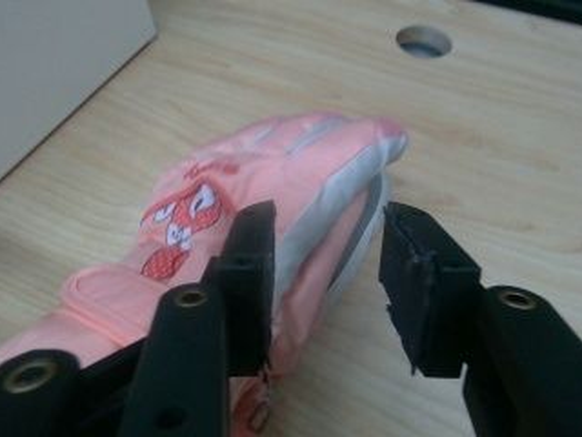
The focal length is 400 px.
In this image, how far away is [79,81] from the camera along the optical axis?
290 millimetres

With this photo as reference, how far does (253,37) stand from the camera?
0.354 m

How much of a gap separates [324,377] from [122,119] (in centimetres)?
23.2

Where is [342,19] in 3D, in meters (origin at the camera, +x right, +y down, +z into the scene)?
(0.049, -0.188, 0.372)

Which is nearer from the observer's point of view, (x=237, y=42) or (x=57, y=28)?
(x=57, y=28)

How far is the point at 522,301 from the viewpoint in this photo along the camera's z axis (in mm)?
69

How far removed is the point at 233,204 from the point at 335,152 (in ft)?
0.136

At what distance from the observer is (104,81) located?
313 mm

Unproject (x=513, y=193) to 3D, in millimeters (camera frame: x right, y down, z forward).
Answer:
(148, -16, 262)

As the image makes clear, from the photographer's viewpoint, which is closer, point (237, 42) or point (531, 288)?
point (531, 288)

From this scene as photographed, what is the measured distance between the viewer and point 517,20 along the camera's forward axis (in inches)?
14.65

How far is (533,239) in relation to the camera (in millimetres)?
243

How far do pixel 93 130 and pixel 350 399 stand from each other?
0.824 feet

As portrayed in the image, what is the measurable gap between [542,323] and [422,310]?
20 mm

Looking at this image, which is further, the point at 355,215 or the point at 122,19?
the point at 122,19

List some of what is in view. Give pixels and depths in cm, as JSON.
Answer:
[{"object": "top glove", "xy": [206, 226], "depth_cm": 14.1}]

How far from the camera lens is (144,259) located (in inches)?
5.54

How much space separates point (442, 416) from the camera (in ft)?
0.622
